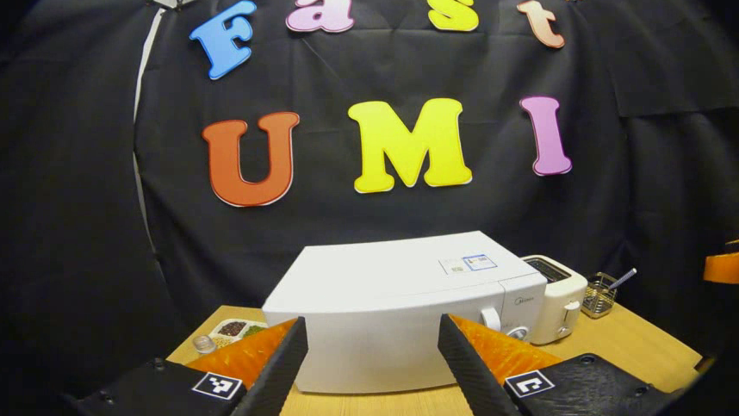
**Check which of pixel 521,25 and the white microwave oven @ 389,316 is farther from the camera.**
pixel 521,25

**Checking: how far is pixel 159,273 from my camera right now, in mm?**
645

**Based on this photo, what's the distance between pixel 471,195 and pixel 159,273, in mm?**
984

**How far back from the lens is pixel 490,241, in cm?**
47.0

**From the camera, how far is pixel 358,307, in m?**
0.300

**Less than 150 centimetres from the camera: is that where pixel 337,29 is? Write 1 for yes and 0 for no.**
1

